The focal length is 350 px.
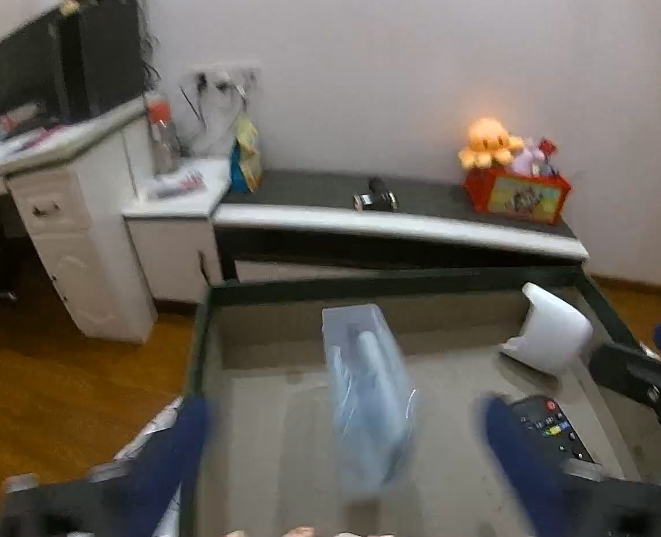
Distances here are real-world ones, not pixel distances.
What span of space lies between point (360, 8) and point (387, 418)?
1148 mm

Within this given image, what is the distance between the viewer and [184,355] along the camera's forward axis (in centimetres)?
107.8

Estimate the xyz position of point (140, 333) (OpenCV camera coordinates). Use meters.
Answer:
(-0.658, 0.211, 1.084)

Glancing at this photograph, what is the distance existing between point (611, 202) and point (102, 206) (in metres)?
1.88

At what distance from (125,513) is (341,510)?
12.7 centimetres

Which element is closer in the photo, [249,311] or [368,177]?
[249,311]

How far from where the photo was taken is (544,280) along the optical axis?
0.752 feet

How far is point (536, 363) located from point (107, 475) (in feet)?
0.76

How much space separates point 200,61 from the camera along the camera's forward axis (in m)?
1.00

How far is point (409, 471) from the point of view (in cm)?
16.6

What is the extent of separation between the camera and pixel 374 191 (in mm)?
1057

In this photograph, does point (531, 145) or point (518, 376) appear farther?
point (531, 145)

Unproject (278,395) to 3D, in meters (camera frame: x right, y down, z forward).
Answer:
(-0.032, 0.076, 0.203)

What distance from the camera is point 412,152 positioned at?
1.17 metres

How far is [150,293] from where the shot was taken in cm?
114.3

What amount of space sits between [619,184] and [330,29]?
50.85 inches

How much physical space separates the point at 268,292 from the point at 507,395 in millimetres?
169

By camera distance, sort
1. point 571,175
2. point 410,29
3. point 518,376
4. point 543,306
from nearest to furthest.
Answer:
point 543,306, point 518,376, point 410,29, point 571,175

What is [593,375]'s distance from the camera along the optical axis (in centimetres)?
10.9

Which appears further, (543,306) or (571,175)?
(571,175)

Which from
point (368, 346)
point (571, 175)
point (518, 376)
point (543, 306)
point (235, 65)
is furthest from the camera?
point (571, 175)

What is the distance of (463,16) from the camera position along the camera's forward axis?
0.85m

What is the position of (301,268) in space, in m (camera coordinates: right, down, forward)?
(-0.084, -0.001, 1.022)
